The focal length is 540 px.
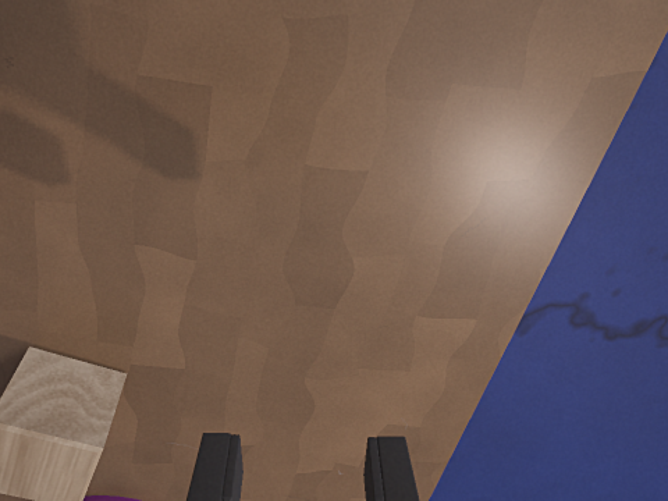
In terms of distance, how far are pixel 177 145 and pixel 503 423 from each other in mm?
174

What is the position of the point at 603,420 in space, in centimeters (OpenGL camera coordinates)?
(11.3, -7.2, -23.7)

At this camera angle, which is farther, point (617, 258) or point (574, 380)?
point (574, 380)

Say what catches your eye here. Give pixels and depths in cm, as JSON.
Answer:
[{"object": "block", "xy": [49, 427], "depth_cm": 16.6}]

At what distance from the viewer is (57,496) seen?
0.179 meters

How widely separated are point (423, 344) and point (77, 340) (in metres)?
0.125

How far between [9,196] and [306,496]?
0.179m

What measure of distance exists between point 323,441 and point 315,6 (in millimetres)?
169

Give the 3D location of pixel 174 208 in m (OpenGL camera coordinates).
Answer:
(-0.049, 0.013, -0.164)

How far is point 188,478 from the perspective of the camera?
0.769ft

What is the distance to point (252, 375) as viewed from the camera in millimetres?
204

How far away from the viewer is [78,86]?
142mm

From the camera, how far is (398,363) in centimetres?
20.8

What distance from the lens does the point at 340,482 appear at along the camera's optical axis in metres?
0.244

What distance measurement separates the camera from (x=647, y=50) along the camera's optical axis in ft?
0.501

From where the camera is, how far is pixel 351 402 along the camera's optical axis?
21.7cm

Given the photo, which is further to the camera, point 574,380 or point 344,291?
point 574,380
